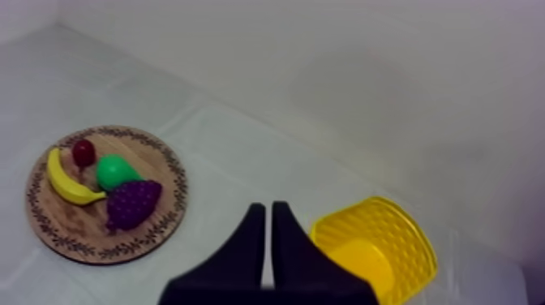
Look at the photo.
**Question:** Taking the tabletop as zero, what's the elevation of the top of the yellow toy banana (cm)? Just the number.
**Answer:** 2.8

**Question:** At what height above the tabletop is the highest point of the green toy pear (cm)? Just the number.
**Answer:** 5.3

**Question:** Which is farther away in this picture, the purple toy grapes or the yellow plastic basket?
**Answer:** yellow plastic basket

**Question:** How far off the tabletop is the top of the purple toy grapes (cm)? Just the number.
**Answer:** 4.8

